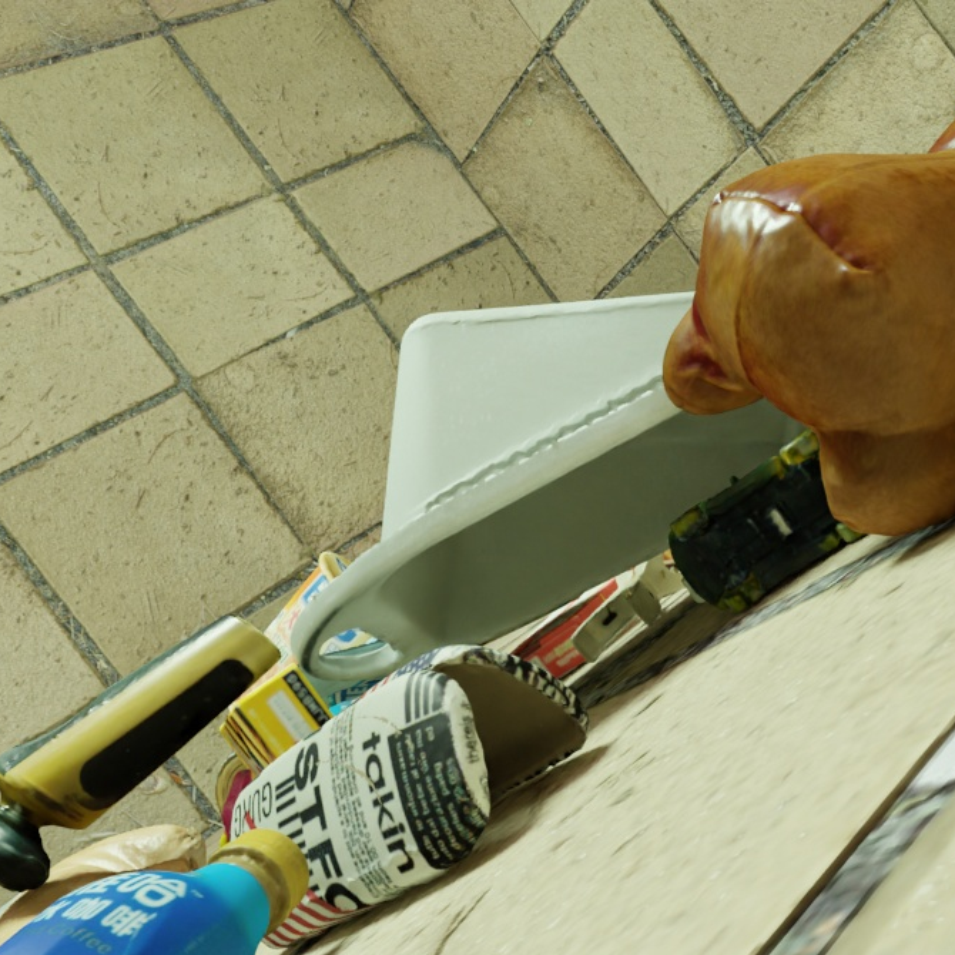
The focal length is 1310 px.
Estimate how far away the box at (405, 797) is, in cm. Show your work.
Opposite edges: (265, 944), (581, 707)
Real span ≈ 13.8 cm
Apparent span = √((581 - 265)² + (944 - 707)²) = 395 px
Distance from the camera = focal length × real span / apparent span = 1310 × 13.8 / 395 = 45.8 cm
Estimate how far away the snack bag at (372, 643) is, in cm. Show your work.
Opposite edges: (290, 666), (570, 674)
Real span ≈ 15.2 cm
Apparent span = √((570 - 290)² + (674 - 666)²) = 280 px
Distance from the camera = focal length × real span / apparent span = 1310 × 15.2 / 280 = 71.1 cm
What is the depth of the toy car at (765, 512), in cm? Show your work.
Opposite edges: (681, 577), (824, 487)
Real span ≈ 6.2 cm
Apparent span = √((824 - 681)² + (577 - 487)²) = 169 px
Distance from the camera = focal length × real span / apparent span = 1310 × 6.2 / 169 = 48.1 cm
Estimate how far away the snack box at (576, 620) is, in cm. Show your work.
Opposite edges: (512, 655), (629, 574)
Real span ≈ 8.5 cm
Apparent span = √((629 - 512)² + (655 - 574)²) = 142 px
Distance from the camera = focal length × real span / apparent span = 1310 × 8.5 / 142 = 78.4 cm
